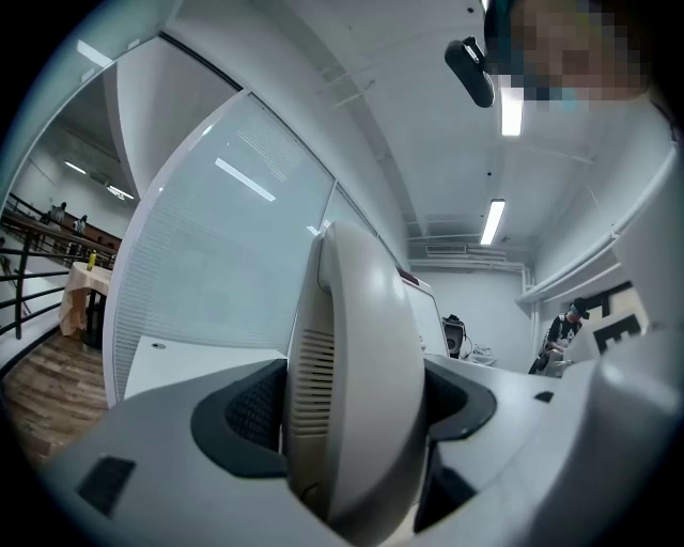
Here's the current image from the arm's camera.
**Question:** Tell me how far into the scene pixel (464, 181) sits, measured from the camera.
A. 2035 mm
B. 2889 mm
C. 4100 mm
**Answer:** A. 2035 mm

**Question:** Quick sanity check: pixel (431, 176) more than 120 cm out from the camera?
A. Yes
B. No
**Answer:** A. Yes

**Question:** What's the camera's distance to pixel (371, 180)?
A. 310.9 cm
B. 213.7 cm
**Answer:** B. 213.7 cm

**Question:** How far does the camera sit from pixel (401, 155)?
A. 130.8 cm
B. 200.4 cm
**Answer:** B. 200.4 cm

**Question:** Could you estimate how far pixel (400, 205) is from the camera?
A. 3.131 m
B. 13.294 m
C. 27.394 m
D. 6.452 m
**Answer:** A. 3.131 m

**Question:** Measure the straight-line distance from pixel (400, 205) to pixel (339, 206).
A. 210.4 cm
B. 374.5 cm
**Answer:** A. 210.4 cm

